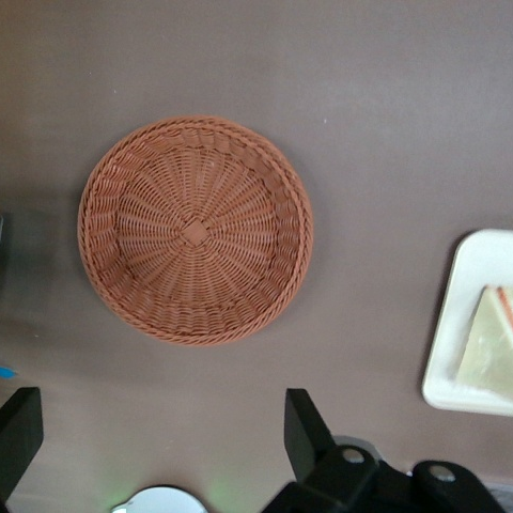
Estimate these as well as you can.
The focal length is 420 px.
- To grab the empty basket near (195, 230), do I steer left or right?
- Right
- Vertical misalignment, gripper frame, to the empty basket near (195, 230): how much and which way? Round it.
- 1 inch up
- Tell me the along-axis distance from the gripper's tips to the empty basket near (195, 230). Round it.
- Around 16 inches
